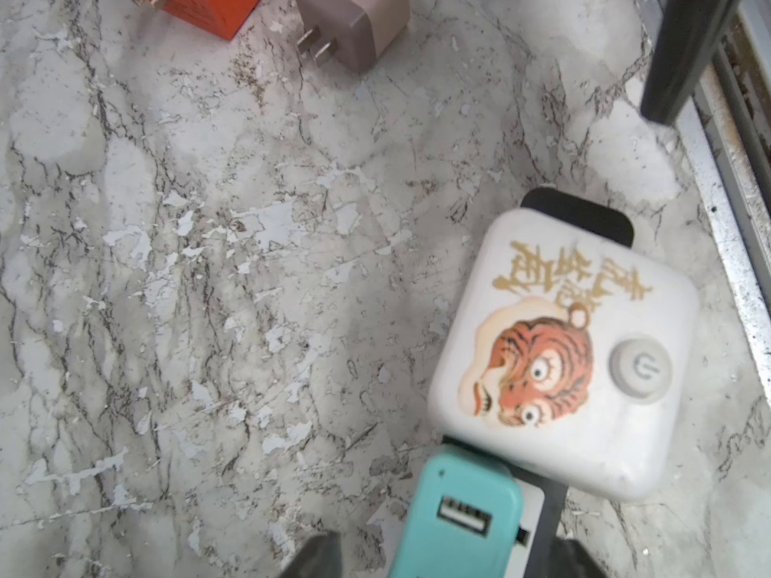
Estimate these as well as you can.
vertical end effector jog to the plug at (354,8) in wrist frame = 13.2 cm up.
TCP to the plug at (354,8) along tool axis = 18.1 cm.
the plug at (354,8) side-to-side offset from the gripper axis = 4.3 cm to the left.
